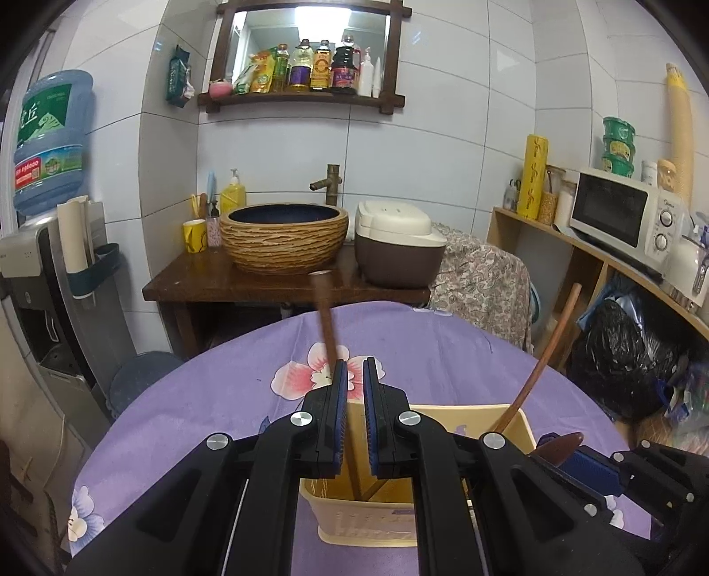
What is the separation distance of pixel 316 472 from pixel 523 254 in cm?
137.0

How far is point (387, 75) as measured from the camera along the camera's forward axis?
2.483ft

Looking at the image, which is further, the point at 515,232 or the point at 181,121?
the point at 515,232

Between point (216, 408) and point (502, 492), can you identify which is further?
point (216, 408)

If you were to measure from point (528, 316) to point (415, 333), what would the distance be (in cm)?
58.1

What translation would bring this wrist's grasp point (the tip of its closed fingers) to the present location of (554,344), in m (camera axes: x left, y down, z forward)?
(-0.135, -0.002, 0.016)

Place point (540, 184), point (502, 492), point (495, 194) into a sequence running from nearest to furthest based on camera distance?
point (502, 492) → point (540, 184) → point (495, 194)

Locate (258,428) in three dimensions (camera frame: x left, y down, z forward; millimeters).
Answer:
(116, 157, 284)

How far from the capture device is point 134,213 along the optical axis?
0.53 meters

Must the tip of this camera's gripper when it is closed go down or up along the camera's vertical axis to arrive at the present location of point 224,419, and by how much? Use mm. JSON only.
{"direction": "down", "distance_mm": 117}

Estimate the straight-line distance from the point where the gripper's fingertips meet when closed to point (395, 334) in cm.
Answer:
35.5

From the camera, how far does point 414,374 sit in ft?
1.29

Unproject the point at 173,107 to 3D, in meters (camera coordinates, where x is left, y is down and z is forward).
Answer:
(0.572, -0.596, 0.547)

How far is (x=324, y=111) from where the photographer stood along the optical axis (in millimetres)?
830

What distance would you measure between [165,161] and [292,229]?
0.51 m

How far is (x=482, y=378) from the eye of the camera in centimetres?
38.9

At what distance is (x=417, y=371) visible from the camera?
0.40m

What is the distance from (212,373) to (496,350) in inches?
19.00

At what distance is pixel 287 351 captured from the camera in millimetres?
413

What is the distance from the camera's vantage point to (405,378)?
0.39m

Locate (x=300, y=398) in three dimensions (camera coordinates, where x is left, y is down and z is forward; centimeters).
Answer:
(7.3, 13.4, 33.8)

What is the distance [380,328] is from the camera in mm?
492

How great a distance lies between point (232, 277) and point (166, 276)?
219 millimetres

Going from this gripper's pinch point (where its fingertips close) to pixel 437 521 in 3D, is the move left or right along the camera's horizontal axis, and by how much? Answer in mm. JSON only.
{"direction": "right", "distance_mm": 17}

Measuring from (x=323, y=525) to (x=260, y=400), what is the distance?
0.740ft

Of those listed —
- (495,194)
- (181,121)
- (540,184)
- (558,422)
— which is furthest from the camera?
(495,194)
